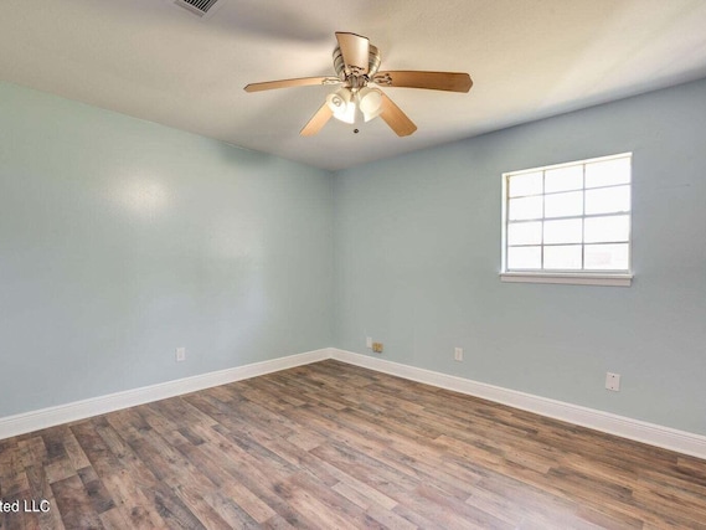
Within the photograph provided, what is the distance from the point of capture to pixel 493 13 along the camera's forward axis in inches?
66.3

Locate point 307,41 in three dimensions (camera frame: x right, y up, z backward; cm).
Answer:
(-26, 124, -186)

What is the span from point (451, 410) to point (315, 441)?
123cm

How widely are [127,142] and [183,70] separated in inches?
42.6

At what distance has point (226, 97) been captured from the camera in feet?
8.08

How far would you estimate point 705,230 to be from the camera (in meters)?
2.28

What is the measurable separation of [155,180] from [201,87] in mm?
1070

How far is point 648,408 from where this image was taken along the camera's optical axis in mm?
2449

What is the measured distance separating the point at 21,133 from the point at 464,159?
11.8 ft

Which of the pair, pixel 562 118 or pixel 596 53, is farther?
pixel 562 118

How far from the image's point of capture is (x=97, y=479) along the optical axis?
1.84m

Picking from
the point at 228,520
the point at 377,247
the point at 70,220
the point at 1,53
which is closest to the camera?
the point at 228,520

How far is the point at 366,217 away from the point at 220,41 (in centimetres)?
258

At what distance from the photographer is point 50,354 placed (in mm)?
2412

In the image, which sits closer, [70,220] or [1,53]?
[1,53]

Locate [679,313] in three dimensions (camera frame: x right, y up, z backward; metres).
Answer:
(2.17, -0.32, -2.36)

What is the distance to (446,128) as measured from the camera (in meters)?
3.06

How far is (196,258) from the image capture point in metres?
3.24

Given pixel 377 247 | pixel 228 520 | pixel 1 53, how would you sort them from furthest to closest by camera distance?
1. pixel 377 247
2. pixel 1 53
3. pixel 228 520

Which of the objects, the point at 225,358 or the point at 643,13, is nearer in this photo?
the point at 643,13

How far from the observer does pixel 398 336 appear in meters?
3.84

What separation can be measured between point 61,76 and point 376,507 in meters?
3.27

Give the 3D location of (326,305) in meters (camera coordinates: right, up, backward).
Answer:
(-0.36, -0.54, -4.49)
